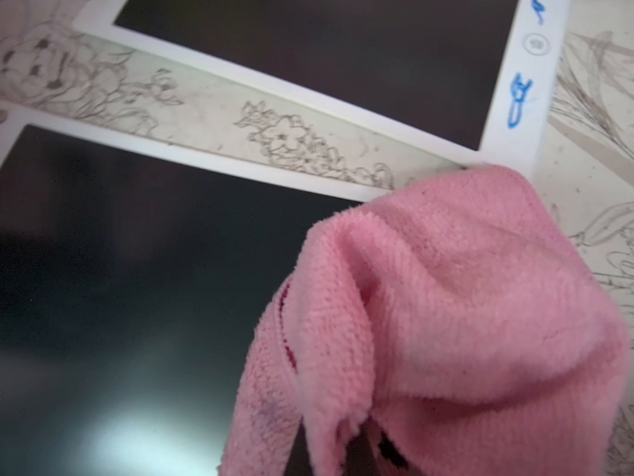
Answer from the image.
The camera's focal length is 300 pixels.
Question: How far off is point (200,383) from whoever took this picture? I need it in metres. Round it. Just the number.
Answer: 0.13

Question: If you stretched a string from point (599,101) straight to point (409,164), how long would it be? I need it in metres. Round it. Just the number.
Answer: 0.11

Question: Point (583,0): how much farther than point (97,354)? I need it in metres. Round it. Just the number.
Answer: 0.04

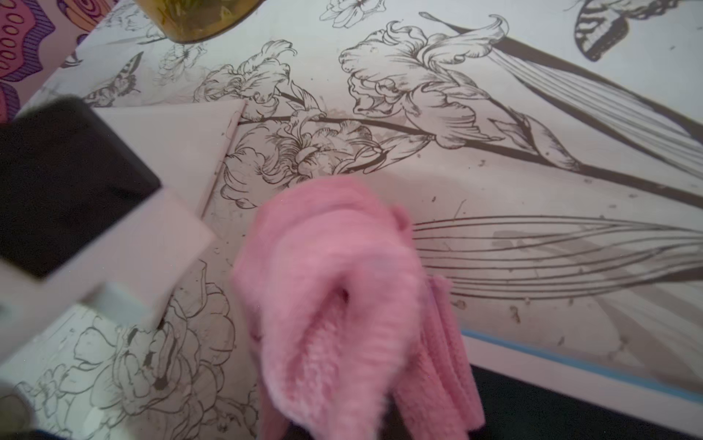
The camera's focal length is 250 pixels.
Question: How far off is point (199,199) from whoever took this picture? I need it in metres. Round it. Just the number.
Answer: 0.17

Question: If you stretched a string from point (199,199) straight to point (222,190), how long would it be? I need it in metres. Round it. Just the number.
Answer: 0.02

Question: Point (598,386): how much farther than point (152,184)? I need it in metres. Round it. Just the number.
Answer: 0.02

